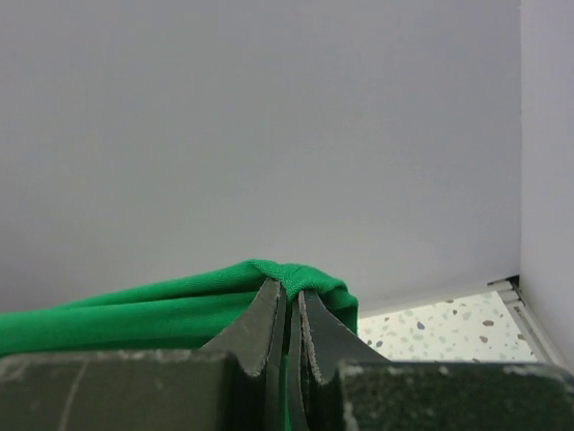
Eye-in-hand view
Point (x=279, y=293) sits 12 cm from the camera.
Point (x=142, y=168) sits 72 cm from the camera.
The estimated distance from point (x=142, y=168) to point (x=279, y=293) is 66 cm.
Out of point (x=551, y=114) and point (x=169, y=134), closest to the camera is point (x=551, y=114).
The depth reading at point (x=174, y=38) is 60 cm.
